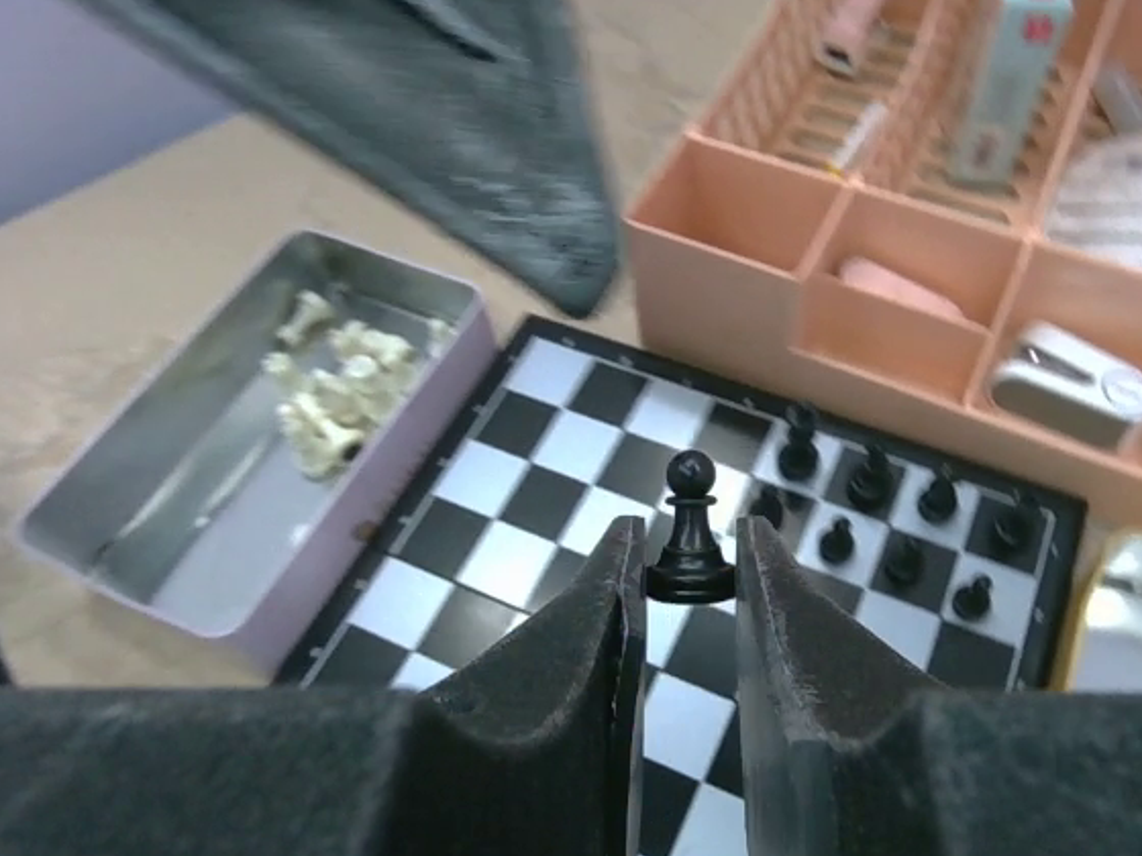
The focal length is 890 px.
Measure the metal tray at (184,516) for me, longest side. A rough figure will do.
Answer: 19 cm
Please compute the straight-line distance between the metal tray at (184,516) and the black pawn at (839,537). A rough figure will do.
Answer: 30 cm
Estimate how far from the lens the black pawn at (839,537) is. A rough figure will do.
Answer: 37 cm
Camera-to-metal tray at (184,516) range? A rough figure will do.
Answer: 40 cm
